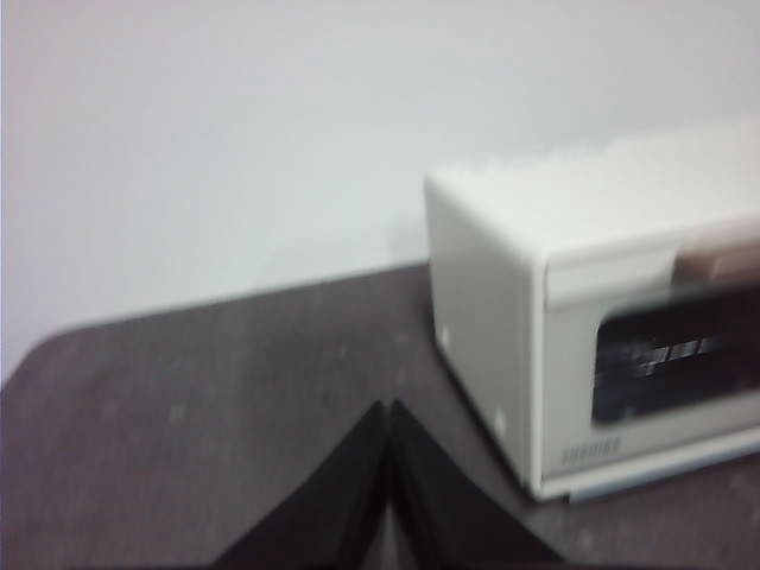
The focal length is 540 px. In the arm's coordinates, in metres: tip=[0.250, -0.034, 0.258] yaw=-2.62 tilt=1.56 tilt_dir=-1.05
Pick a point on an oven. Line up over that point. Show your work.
Oven: at (487, 297)
Going straight down, the gripper lands: below the image
Gap right in the image ≈ 0.054 m
Gap up in the image ≈ 0.220 m
Image right, in the arm's axes = (cos(yaw), sin(yaw)) = (cos(-2.62), sin(-2.62)) = (-0.867, -0.498)
Image up, in the arm's axes = (-sin(yaw), cos(yaw)) = (0.498, -0.867)
Move = gap right * image right + gap up * image up = 0.054 * (-0.867, -0.498) + 0.220 * (0.498, -0.867) = (0.063, -0.218) m
Goal = tip + move = (0.250, -0.034) + (0.063, -0.218) = (0.313, -0.252) m
Length of the move = sqrt(0.063^2 + (-0.218)^2) = 0.227 m
Lined up already (within 0.02 m)? 0.227 >= 0.02, so no
